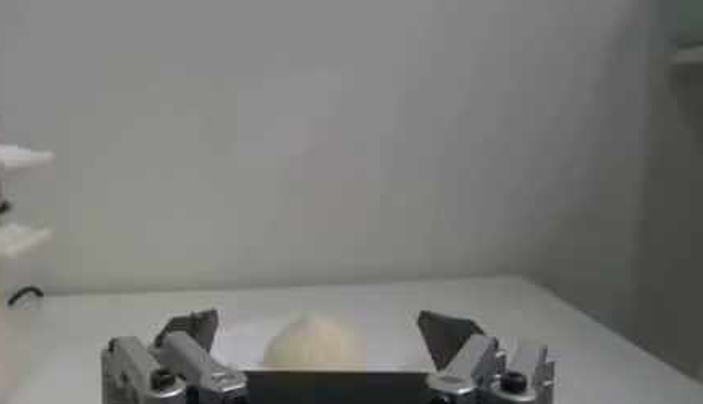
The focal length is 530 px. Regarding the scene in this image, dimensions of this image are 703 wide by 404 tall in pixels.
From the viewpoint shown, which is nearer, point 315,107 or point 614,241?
point 315,107

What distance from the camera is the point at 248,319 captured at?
0.573 m

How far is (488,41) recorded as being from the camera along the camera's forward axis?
0.687 metres

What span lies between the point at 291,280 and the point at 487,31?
40.1 centimetres

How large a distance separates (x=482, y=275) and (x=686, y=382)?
28.0cm

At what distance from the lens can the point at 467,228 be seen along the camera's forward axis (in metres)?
0.717

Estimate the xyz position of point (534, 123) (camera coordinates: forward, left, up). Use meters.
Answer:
(0.723, -0.237, 0.103)

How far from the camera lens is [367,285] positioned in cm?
69.3

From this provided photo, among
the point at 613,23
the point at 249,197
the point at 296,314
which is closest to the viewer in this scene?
the point at 296,314

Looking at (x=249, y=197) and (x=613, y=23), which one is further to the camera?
(x=613, y=23)

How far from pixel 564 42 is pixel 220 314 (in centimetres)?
55.3

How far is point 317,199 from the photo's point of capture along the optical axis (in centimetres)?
67.1

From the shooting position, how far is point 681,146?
78.7 cm

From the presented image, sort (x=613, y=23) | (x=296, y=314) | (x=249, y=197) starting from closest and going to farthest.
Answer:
(x=296, y=314) < (x=249, y=197) < (x=613, y=23)

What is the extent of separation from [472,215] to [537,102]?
0.170 meters

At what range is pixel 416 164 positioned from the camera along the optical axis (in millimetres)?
692

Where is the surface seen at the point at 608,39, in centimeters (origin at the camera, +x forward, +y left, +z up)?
(73.1, -33.6, 21.4)

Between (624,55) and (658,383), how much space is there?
447 mm

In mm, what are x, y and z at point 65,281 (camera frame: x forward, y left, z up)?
(621, 355, -99)

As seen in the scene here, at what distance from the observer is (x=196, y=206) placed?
25.18 inches

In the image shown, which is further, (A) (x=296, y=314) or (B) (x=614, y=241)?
(B) (x=614, y=241)

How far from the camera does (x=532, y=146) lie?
727 mm

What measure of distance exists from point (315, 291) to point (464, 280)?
0.682 ft
